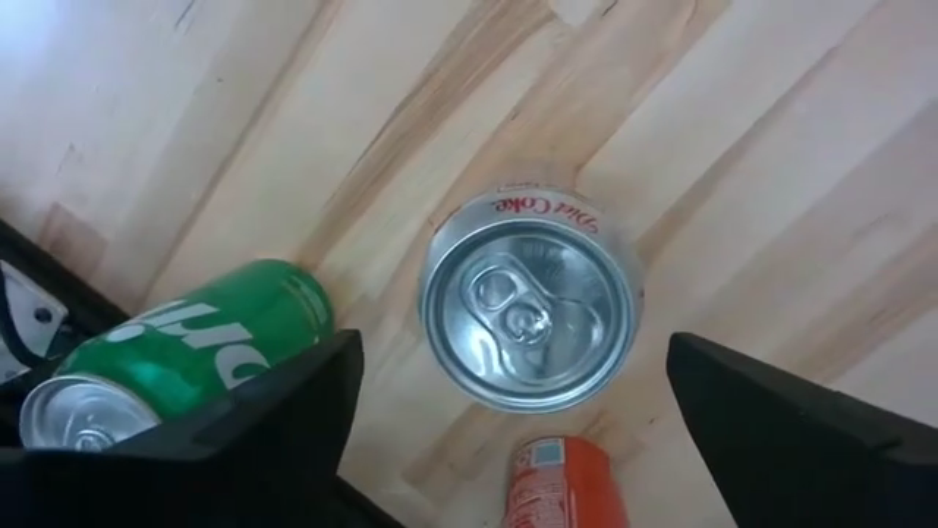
> If a cursor moved straight across the picture from right to left, would it pass the green can at (194,346) before the red can at (562,484)?
no
> Left or right: which direction should I push the green can at (194,346) to close its gap with the photo's centre line?
right
> Dragging both straight at the camera, does the red can at (562,484) reach it after the silver-white can at (532,294)?
yes
